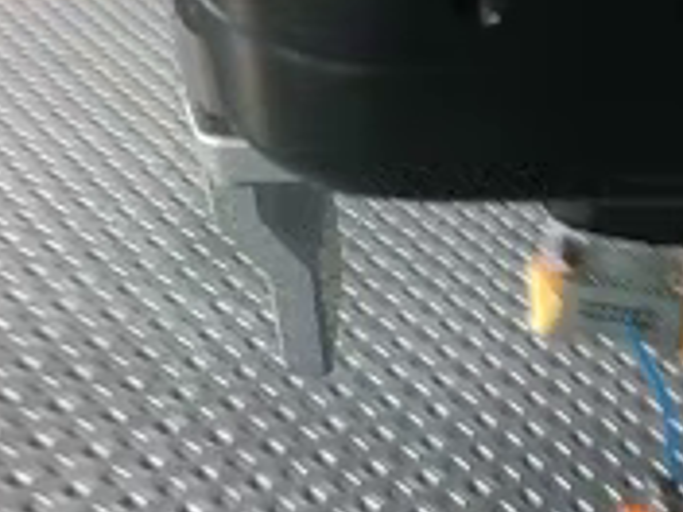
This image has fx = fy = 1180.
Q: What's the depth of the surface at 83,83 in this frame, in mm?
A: 680 mm
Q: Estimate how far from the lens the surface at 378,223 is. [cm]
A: 59.4 cm
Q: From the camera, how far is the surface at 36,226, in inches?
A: 21.8 in
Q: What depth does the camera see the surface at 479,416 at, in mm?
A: 478 mm
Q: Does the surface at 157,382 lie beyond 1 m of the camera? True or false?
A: false
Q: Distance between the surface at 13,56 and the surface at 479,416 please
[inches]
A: 14.6 in
